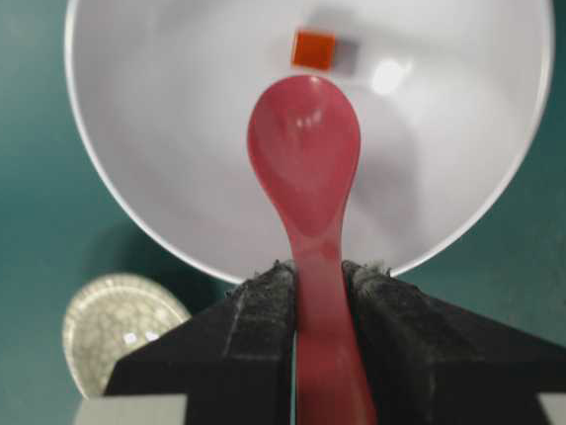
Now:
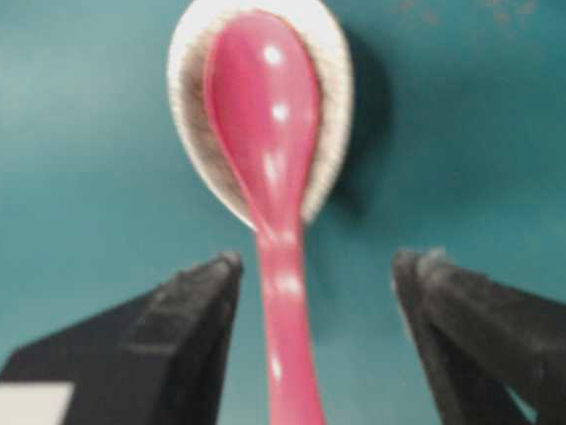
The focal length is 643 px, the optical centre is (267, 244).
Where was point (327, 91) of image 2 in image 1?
hidden
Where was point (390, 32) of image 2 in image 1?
hidden
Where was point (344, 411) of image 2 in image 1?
out of view
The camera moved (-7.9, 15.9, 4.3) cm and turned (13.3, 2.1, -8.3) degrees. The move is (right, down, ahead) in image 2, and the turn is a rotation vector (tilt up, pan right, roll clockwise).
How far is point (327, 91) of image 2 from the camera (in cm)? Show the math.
In image 1: hidden, so can't triangulate
Estimated depth ~ 22.9 cm
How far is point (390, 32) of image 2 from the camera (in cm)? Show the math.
In image 1: hidden, so can't triangulate
Estimated depth ~ 24.5 cm
